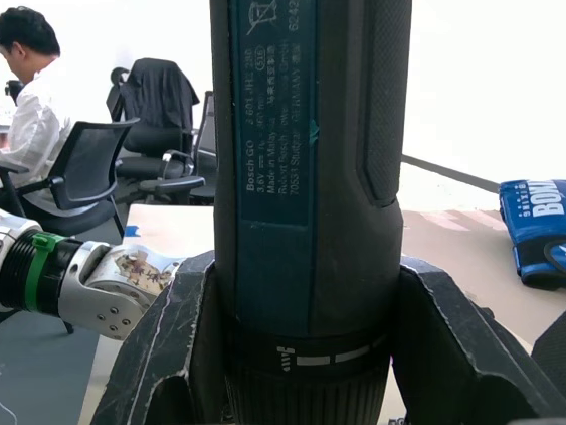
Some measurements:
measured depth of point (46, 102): 136.5 cm
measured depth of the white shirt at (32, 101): 133.5 cm
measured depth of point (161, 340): 6.0 cm
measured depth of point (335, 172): 6.2 cm
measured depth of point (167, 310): 6.5 cm
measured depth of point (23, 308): 25.9 cm
